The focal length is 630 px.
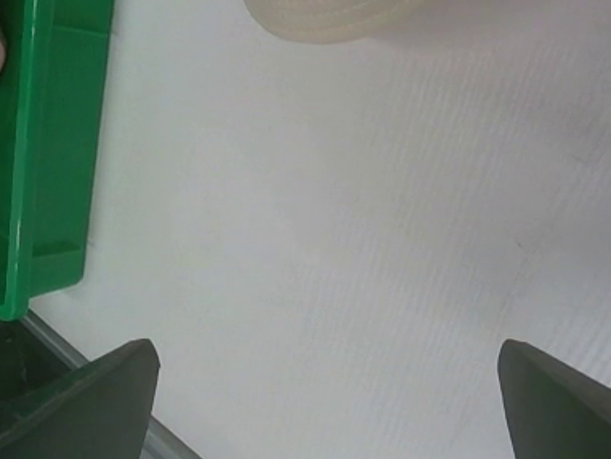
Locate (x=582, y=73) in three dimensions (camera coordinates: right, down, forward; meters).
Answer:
(0.110, -0.062, 0.249)

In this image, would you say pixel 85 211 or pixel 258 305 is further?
pixel 85 211

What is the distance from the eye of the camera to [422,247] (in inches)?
11.77

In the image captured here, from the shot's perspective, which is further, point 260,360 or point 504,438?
point 260,360

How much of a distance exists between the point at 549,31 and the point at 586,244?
88 millimetres

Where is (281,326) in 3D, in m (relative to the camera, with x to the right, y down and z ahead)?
(-0.014, 0.056, 0.359)

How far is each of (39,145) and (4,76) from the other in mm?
143

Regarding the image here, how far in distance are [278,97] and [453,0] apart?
0.106 metres

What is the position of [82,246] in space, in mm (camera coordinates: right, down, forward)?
(-161, 13, 458)

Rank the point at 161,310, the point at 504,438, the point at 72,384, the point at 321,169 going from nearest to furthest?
the point at 72,384
the point at 504,438
the point at 321,169
the point at 161,310

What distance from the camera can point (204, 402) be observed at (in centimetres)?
40.7

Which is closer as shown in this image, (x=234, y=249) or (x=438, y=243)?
(x=438, y=243)

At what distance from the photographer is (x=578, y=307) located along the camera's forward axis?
0.844 feet

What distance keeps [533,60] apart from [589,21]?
25 mm

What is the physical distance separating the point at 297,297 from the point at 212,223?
0.246 ft

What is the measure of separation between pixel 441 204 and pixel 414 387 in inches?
3.66

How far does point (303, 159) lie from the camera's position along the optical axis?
337 mm

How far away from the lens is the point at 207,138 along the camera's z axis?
37.9cm

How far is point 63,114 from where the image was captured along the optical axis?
16.00 inches

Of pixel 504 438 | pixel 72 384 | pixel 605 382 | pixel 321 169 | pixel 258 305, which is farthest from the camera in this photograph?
pixel 258 305

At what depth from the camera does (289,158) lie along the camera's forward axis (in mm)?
343

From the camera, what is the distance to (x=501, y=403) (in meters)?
0.282

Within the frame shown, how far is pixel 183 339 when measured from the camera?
1.353 feet
